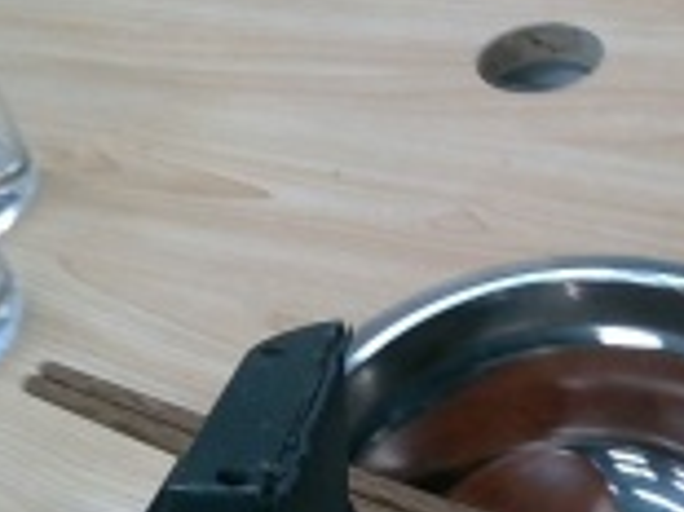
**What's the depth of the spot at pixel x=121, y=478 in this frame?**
Estimated at 0.269 meters.

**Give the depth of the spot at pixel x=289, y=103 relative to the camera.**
That's 0.391 meters.

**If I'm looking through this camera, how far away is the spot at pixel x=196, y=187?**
0.363 meters, roughly.

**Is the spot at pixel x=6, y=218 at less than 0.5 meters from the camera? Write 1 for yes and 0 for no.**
1

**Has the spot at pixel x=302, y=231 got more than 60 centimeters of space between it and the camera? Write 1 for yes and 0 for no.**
0

